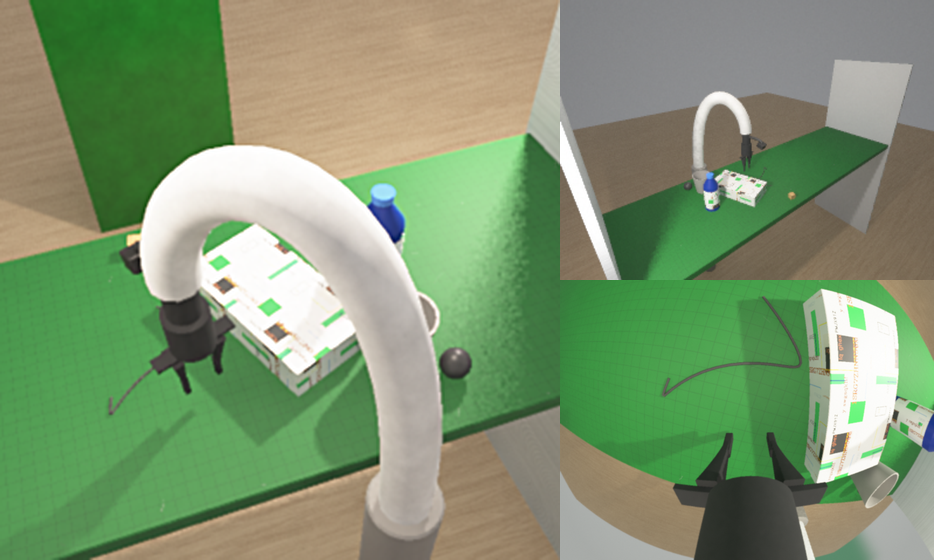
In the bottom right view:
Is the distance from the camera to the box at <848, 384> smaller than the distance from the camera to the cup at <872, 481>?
yes
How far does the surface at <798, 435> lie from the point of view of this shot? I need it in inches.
8.4
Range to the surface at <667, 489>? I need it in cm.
139.3
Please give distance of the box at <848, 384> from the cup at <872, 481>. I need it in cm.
18.3
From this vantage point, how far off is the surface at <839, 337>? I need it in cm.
11.5
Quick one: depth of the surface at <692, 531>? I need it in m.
1.779
